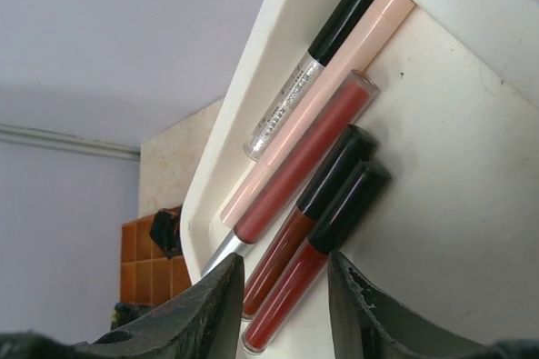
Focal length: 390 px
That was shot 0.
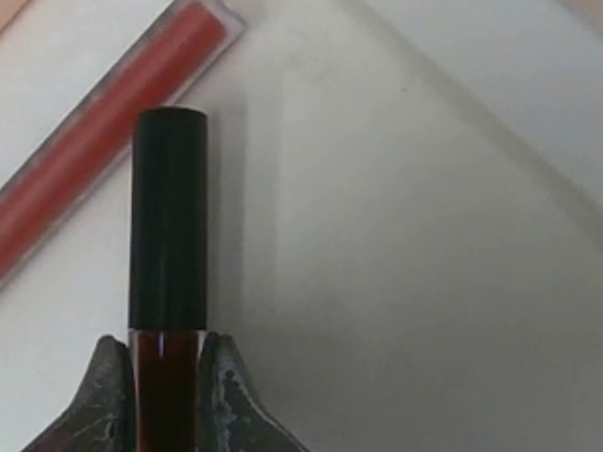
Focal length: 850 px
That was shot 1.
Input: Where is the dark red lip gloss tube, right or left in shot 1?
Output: Left
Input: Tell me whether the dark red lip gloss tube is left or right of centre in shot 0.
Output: Right
